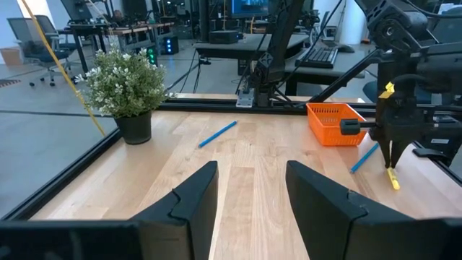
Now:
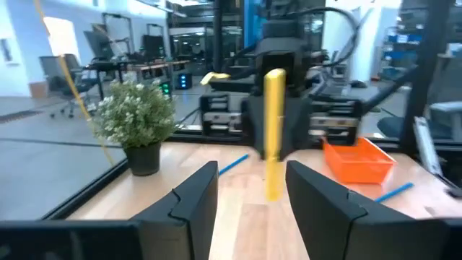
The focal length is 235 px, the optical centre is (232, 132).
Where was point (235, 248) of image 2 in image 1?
[225, 205]
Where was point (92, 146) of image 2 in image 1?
[78, 115]
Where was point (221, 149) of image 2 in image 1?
[210, 116]
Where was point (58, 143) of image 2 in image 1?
[43, 113]
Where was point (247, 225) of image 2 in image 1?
[235, 186]
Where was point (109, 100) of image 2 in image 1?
[96, 71]
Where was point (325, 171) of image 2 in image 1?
[308, 136]
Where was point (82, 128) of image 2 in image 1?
[67, 97]
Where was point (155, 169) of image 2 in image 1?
[147, 137]
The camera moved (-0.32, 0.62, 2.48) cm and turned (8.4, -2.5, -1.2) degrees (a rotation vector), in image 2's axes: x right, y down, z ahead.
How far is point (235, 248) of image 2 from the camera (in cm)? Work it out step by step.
In image 1: (225, 205)
Lens distortion: small
Corrected for the turn = (225, 205) rotated by (-8.4, 2.5, 1.2) degrees = (233, 245)
Disparity in y = 245 − 248 = -3 px, too small to triangulate
Estimated depth ≈ 34.0 cm
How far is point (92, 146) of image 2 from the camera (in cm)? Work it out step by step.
In image 1: (78, 115)
Lens distortion: small
Corrected for the turn = (78, 115) rotated by (-8.4, 2.5, 1.2) degrees = (92, 146)
Disparity in x = 92 − 92 = 0 px, too small to triangulate
Estimated depth ≈ 297.4 cm
